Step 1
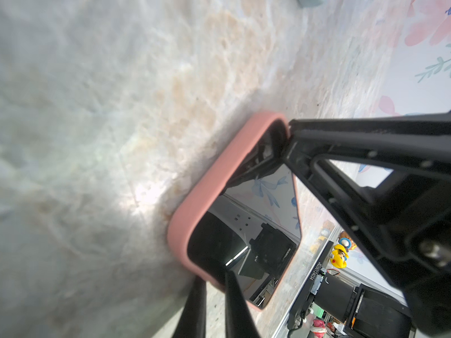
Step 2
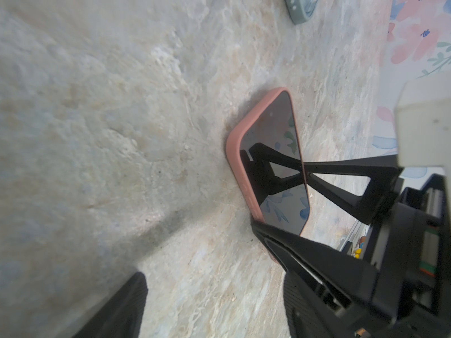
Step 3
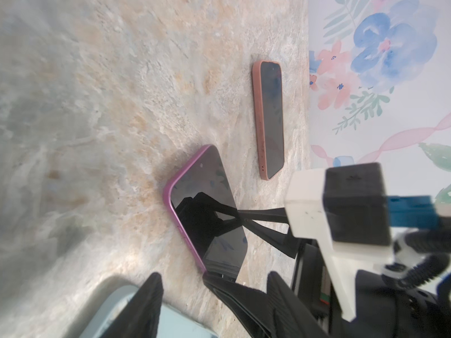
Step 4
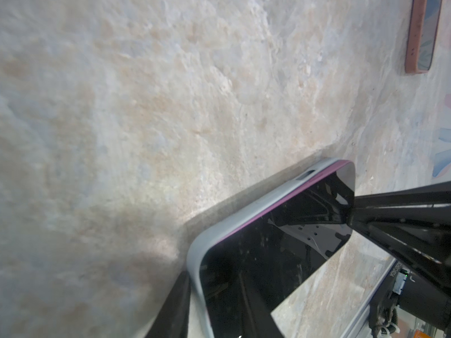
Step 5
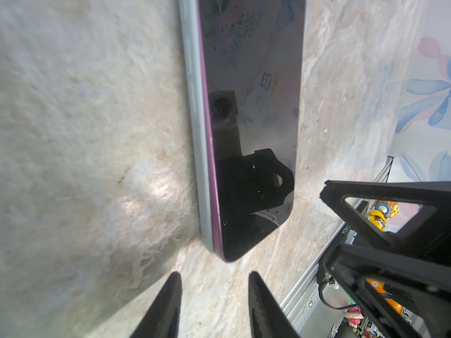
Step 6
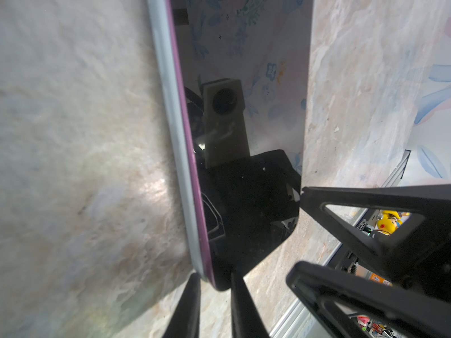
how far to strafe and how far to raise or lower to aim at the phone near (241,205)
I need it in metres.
right 0.014 m / up 0.032 m
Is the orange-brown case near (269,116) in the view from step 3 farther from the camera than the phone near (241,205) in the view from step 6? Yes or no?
yes
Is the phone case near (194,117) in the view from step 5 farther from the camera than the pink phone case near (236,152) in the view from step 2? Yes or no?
no
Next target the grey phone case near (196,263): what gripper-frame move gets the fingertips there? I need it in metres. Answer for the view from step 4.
left 0.008 m / up 0.013 m / back 0.000 m
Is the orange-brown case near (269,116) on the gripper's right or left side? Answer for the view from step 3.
right
